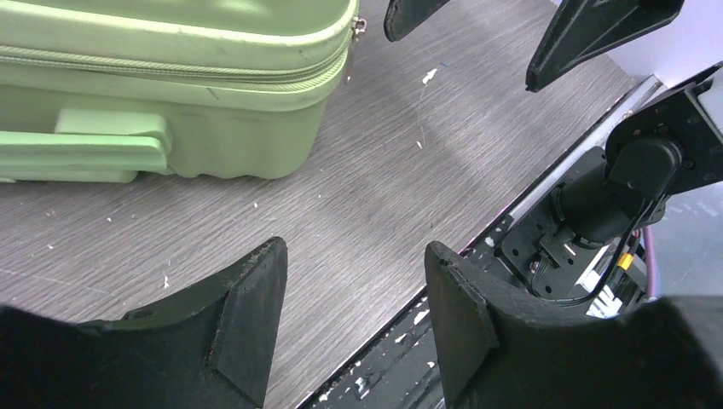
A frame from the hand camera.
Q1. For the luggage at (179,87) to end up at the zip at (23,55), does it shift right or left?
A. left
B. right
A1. A

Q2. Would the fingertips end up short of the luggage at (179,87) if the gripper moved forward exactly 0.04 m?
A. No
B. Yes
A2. B

